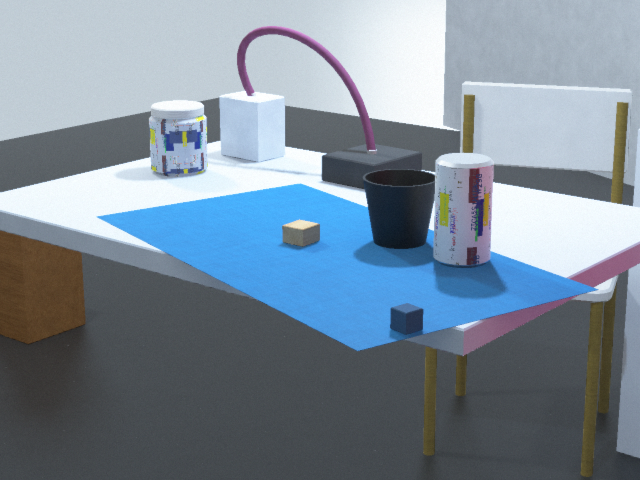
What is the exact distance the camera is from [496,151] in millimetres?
3260

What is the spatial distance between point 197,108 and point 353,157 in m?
0.245

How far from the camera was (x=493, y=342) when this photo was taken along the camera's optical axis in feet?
12.623

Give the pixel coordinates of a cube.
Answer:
[406, 318]

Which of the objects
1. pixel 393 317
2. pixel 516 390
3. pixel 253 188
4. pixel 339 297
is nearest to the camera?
pixel 393 317

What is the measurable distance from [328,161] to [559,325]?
2288mm

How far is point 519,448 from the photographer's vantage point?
123.95 inches

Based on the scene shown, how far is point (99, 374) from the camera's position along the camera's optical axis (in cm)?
361.6

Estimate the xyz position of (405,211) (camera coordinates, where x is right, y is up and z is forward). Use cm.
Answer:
(10.1, 3.4, 151.5)

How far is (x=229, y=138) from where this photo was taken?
201.7 centimetres

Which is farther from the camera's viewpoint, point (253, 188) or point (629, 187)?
point (629, 187)

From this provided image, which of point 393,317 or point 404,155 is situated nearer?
point 393,317

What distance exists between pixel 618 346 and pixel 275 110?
2121 millimetres

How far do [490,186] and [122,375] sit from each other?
2329 mm

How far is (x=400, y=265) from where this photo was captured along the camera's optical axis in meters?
1.474

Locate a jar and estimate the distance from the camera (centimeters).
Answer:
(178,138), 187.8 centimeters

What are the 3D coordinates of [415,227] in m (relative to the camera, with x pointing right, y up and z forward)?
(0.114, 0.015, 1.528)

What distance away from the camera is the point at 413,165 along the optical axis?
1867mm

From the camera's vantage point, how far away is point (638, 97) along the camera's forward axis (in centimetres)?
560.6
